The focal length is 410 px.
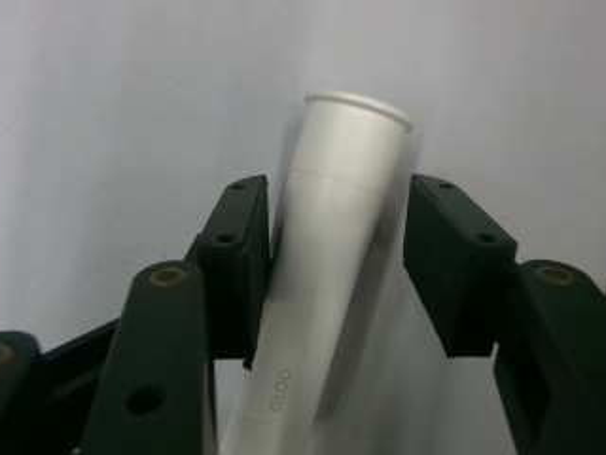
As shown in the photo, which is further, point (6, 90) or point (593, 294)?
point (6, 90)

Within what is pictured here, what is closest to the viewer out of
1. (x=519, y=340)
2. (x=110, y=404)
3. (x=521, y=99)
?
(x=110, y=404)

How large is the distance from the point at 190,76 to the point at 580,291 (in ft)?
0.33

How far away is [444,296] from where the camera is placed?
79 millimetres

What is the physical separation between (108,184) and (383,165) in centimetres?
7.4

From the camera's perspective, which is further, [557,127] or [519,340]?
[557,127]

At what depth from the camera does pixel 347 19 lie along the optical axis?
0.11 m

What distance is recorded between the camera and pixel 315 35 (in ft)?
0.36

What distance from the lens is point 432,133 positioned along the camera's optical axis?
0.359 ft

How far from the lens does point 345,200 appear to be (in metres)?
0.09

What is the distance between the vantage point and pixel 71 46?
111 millimetres

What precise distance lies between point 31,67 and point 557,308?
0.443 ft

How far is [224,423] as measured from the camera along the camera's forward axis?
114 mm

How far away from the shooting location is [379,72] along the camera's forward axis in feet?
0.36

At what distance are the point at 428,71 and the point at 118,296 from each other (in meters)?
0.10

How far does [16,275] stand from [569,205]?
15.3 cm

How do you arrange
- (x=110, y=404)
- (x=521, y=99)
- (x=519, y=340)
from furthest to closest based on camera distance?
(x=521, y=99), (x=519, y=340), (x=110, y=404)

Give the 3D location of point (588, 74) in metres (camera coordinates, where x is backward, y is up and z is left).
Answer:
(-0.108, 0.041, -0.076)

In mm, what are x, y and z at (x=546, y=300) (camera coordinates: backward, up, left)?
(-62, -11, -37)

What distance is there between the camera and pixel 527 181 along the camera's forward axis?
0.359 ft

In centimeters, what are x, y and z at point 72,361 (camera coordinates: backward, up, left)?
(-6.4, -2.1, 3.6)

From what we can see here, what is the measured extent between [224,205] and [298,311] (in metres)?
0.03
